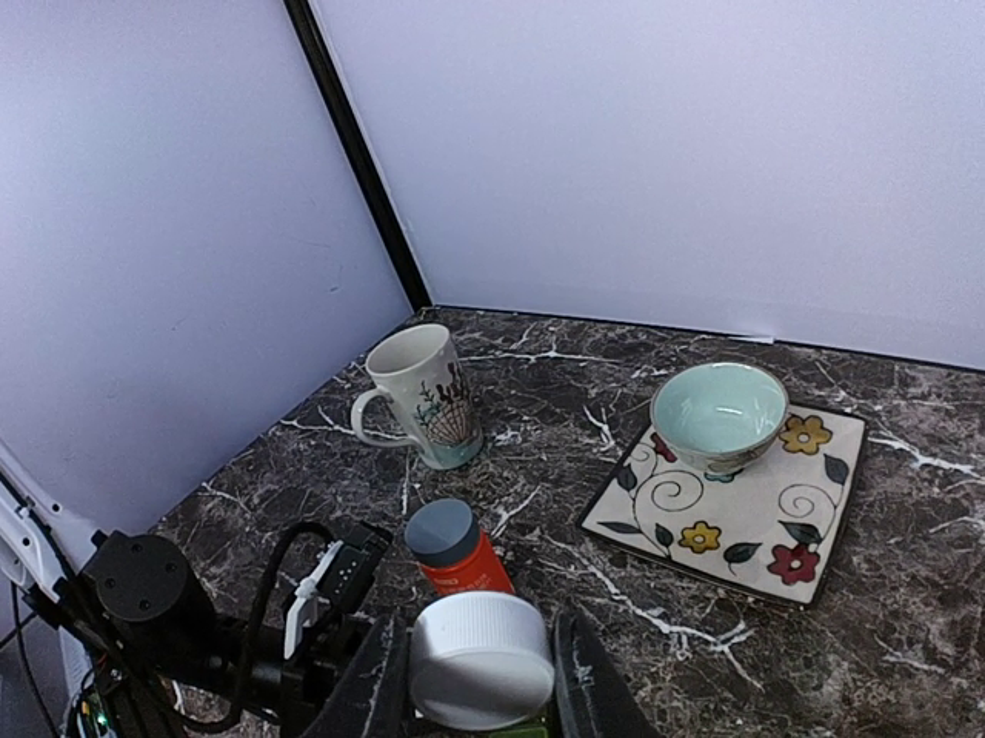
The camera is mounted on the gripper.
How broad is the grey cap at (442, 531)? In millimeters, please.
Approx. 48 mm
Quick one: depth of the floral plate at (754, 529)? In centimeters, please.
Approx. 36.3 cm
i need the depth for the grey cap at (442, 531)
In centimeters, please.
Approx. 34.7 cm
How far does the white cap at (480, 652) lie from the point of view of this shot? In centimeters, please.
Approx. 8.1 cm
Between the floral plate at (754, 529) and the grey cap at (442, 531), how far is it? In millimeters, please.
Approx. 243 mm
